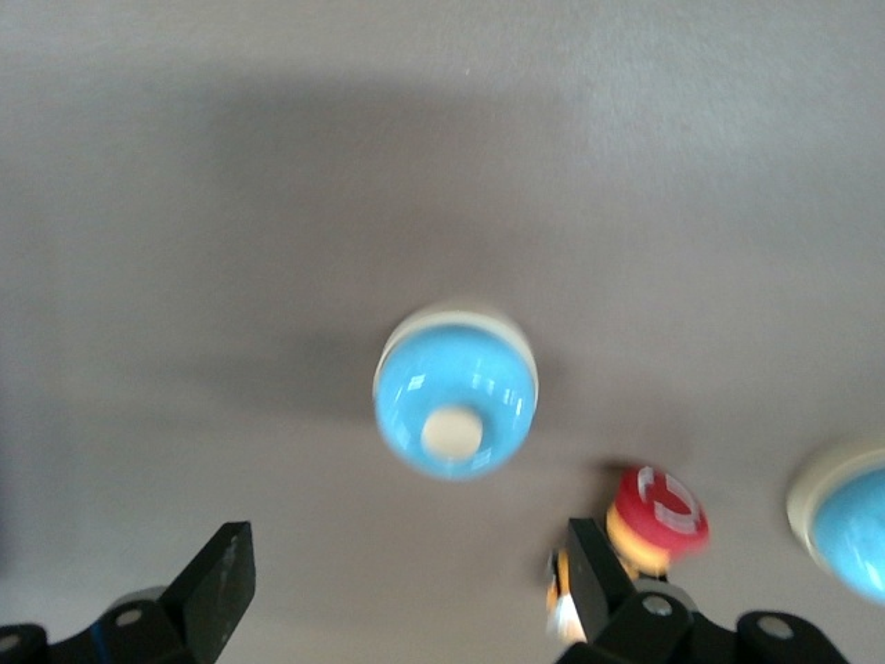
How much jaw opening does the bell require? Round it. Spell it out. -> Six centimetres
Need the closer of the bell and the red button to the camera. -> The bell
